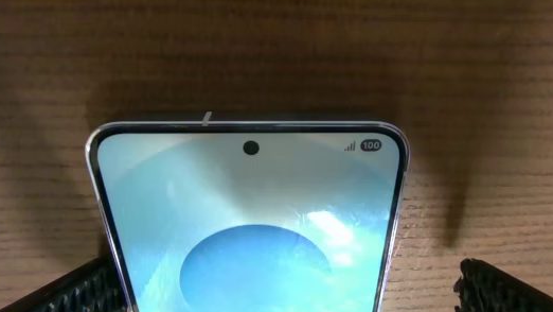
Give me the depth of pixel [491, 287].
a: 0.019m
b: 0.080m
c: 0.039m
b
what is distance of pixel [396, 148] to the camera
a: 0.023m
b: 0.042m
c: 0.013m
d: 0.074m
d
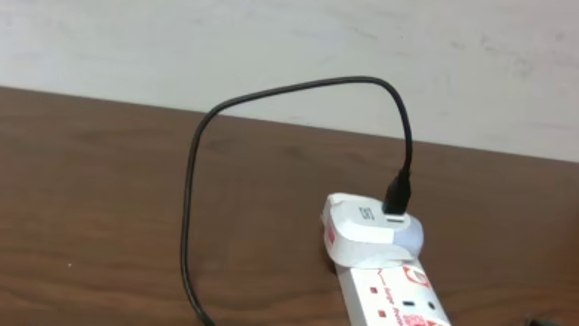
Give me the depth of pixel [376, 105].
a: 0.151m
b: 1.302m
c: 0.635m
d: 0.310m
c
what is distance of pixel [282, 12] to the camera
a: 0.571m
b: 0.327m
a
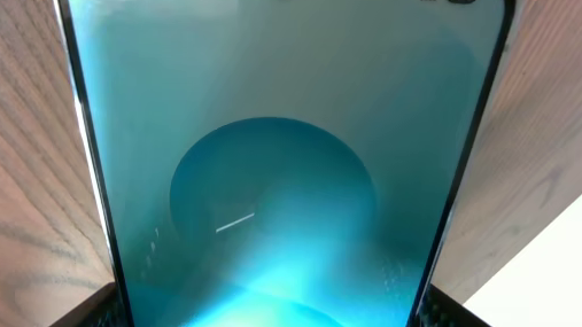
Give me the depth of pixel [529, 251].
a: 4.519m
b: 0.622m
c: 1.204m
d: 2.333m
b
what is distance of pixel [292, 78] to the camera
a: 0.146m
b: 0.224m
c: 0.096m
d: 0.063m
d
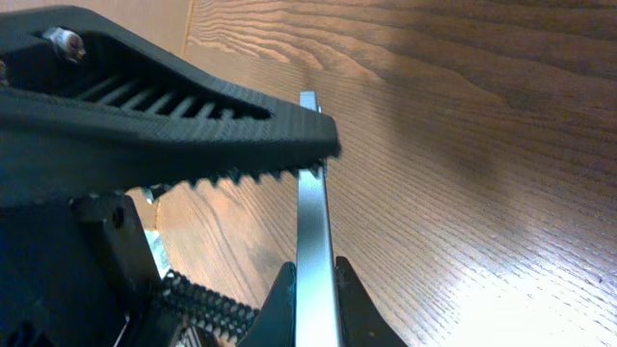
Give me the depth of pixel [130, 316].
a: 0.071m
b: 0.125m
b
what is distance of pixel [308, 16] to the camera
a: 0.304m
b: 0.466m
a
